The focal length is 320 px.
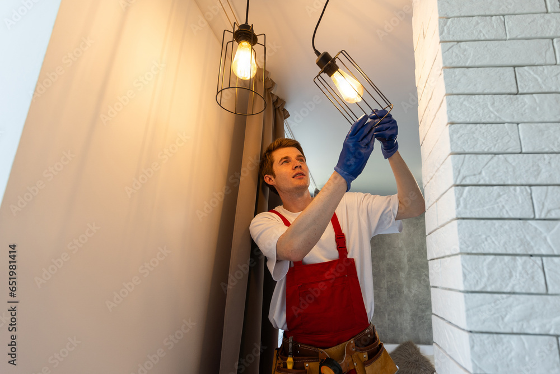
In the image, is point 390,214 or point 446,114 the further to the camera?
point 390,214

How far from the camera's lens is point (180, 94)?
50.5 inches

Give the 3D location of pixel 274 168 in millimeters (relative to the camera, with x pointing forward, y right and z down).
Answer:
(1676, -28, -96)

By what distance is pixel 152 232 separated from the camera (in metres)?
1.07

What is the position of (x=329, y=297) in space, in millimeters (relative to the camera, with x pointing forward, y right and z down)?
(1280, 194, 437)

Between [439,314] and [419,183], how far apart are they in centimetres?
376

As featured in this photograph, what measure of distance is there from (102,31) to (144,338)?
90cm

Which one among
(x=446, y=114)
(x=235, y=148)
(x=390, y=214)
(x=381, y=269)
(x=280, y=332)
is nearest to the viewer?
(x=446, y=114)

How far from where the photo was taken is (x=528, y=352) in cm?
50

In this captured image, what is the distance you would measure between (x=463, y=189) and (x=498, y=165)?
76mm

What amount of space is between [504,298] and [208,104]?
4.36 feet

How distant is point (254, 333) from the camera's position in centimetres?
154

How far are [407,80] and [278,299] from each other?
61.1 inches

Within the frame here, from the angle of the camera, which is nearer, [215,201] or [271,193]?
[215,201]

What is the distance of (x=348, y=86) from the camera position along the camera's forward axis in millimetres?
1113

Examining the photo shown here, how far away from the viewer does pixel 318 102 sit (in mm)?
2324

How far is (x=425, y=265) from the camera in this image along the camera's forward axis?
15.2 feet

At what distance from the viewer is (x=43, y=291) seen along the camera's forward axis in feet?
2.20

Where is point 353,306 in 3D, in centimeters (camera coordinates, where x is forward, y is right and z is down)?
(128, 29, 47)

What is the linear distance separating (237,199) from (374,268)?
3.58 m

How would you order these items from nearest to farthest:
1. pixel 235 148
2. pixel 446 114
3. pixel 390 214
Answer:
pixel 446 114, pixel 390 214, pixel 235 148

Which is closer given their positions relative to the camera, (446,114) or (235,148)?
(446,114)

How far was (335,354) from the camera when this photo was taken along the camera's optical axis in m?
1.21
